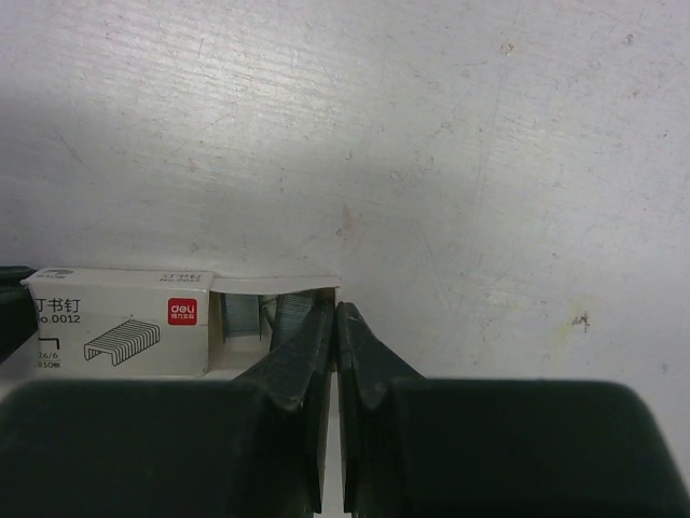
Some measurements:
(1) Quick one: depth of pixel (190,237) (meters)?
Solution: ~0.141m
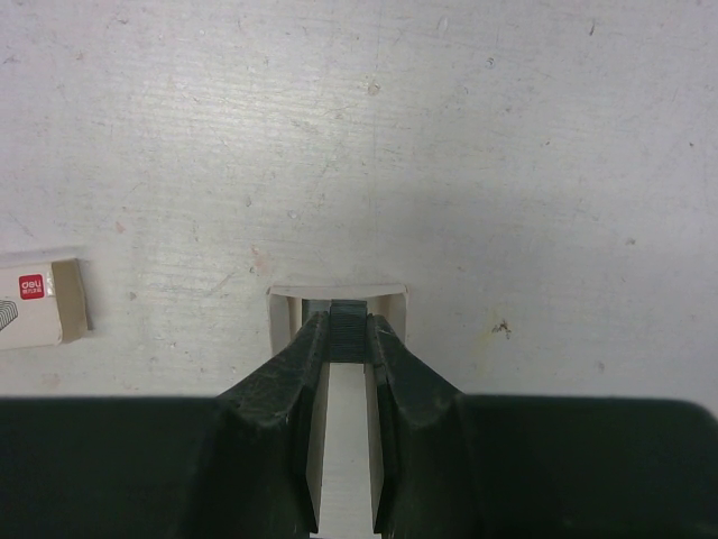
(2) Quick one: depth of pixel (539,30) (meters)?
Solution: ~0.157m
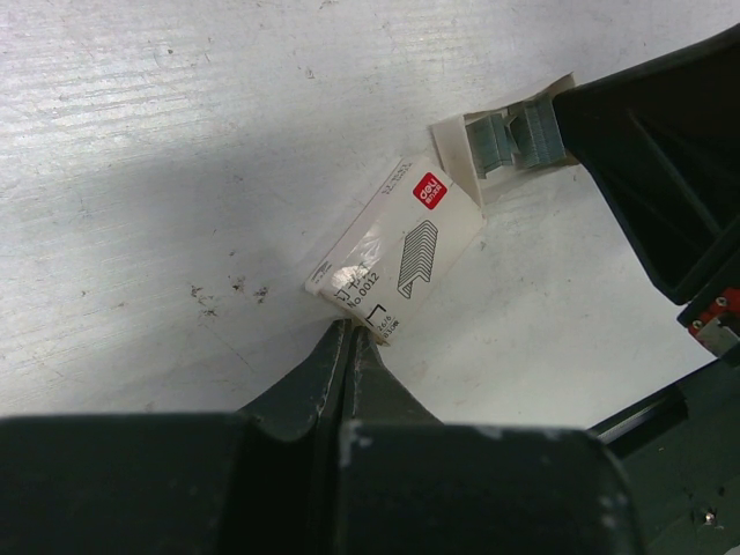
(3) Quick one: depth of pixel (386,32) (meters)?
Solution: ~0.135m
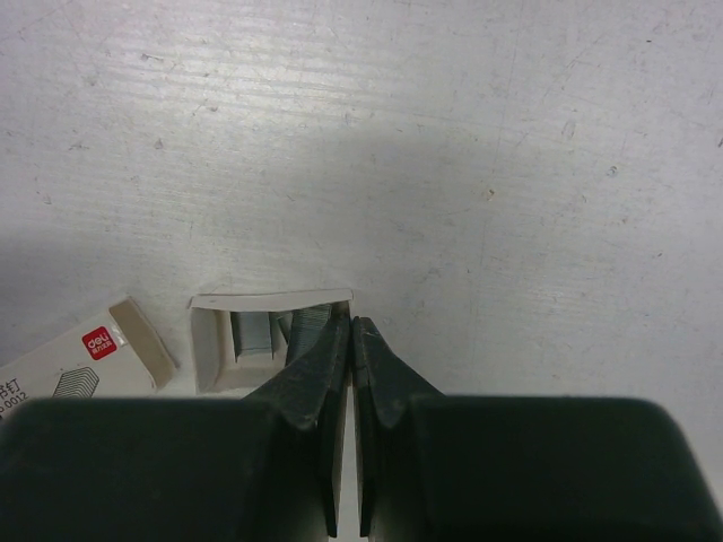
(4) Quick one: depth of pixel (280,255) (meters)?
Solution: ~0.148m
